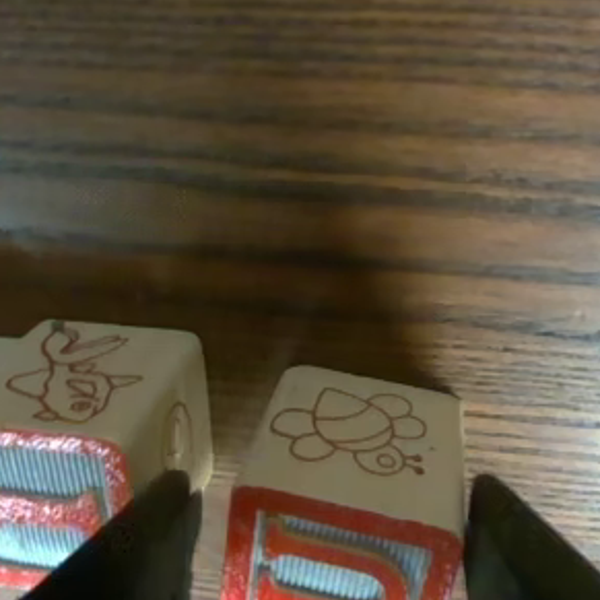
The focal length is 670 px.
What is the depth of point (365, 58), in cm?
9.4
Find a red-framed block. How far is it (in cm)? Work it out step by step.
Pixel: (339, 570)
Edge pixels: (225, 560), (460, 560)
Size in the image = 460 − 225 = 235 px
Actual size ≈ 3.1 cm
Distance = focal length × actual size / size in the image = 670 × 3.1 / 235 = 8.8 cm
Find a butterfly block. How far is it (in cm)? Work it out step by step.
Pixel: (347, 500)
Edge pixels: (234, 498), (463, 513)
Size in the image = √((463 − 234)² + (513 − 498)²) = 229 px
Actual size ≈ 2.9 cm
Distance = focal length × actual size / size in the image = 670 × 2.9 / 229 = 8.5 cm
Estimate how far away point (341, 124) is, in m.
0.098
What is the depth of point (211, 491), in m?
0.125
